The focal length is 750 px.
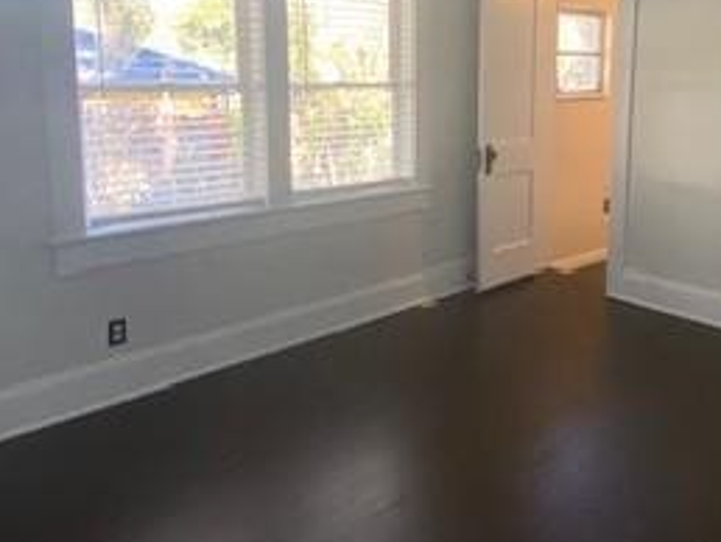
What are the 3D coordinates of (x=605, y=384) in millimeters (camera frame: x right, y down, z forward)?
(1171, 521, 3477)

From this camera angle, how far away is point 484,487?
9.01ft

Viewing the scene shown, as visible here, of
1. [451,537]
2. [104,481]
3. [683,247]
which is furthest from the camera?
[683,247]

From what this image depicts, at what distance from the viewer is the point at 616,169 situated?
446cm

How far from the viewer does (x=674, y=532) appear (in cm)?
242

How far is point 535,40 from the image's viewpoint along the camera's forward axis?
473 centimetres

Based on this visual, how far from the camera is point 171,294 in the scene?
3650 millimetres

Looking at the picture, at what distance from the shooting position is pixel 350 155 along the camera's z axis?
419 centimetres

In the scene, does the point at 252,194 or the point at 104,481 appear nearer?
the point at 104,481

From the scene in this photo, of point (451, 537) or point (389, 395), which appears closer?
point (451, 537)

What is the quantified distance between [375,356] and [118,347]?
3.87 feet

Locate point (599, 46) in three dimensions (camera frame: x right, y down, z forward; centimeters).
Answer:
(192, -180, 554)

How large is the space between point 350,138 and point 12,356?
187cm

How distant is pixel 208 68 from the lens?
3542 millimetres

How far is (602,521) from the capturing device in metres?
2.51

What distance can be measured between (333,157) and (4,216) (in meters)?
1.60

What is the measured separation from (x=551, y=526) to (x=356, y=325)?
6.62ft

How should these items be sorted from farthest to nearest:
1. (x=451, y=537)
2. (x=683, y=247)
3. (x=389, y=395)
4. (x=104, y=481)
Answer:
1. (x=683, y=247)
2. (x=389, y=395)
3. (x=104, y=481)
4. (x=451, y=537)

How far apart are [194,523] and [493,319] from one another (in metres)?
2.20

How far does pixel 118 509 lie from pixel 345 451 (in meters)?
0.78

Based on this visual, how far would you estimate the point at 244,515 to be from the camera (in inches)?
107

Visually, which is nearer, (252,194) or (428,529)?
(428,529)

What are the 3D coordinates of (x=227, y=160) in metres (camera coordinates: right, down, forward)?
(-0.61, -0.56, 3.74)
